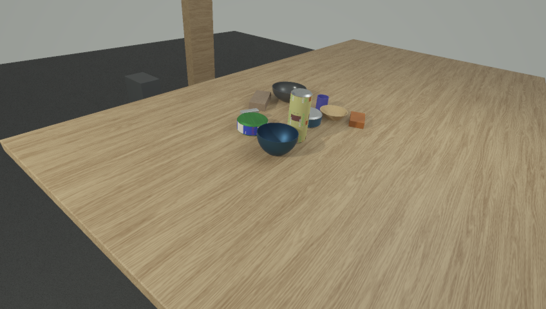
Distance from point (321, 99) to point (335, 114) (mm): 68
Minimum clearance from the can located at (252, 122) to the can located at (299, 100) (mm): 56
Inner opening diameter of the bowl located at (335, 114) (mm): 81
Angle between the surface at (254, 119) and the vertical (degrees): 90
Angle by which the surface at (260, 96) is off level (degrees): 0
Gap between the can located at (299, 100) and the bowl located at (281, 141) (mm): 9
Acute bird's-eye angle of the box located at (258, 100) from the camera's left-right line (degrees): 81
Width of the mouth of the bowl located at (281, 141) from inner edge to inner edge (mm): 98
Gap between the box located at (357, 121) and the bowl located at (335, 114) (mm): 10
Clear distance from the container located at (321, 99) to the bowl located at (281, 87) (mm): 43
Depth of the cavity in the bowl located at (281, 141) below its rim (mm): 52
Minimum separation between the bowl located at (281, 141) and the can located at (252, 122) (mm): 33
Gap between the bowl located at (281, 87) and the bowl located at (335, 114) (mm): 79
